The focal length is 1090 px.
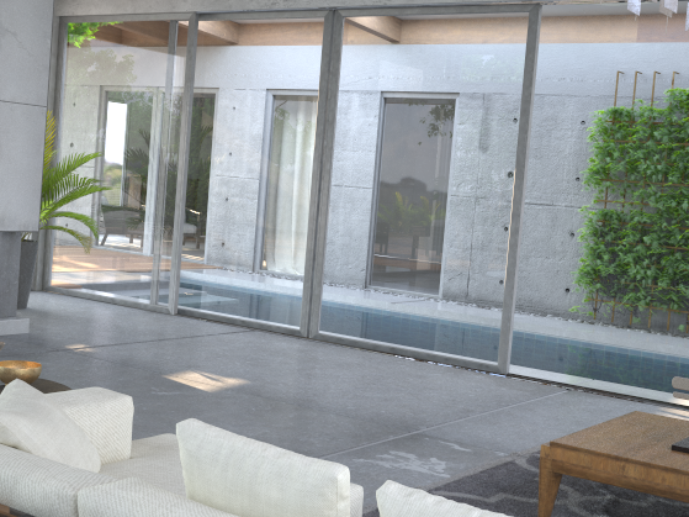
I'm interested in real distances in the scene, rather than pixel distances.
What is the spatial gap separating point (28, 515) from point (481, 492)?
8.33 feet

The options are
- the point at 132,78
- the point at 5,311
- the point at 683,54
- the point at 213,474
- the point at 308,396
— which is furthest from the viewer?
the point at 683,54

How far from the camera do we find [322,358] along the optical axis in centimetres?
821

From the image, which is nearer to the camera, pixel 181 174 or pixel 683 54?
pixel 181 174

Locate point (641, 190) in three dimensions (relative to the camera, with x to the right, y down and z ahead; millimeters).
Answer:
(3108, -710, 11512)

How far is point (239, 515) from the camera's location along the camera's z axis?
2642 millimetres

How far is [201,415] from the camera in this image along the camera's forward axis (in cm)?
596

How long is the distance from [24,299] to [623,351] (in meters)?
5.58

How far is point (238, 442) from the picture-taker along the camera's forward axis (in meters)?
2.67

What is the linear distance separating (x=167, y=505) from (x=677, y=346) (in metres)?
8.81

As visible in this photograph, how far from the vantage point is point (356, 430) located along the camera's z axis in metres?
5.92

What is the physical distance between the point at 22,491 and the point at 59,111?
850cm

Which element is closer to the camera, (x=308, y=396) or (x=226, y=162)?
(x=308, y=396)

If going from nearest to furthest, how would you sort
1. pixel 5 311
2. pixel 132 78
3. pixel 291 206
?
pixel 5 311
pixel 291 206
pixel 132 78

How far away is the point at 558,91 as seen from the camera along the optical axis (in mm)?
12301

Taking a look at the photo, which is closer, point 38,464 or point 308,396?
point 38,464

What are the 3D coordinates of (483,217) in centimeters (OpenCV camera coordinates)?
(105, -31, 825)

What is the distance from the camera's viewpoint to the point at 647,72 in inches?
462

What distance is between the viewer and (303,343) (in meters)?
8.87

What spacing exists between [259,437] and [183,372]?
5.71 feet

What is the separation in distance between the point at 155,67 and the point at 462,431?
5341 millimetres

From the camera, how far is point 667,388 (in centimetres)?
856

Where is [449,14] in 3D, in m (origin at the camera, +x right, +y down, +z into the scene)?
(0.80, -1.87, 8.39)
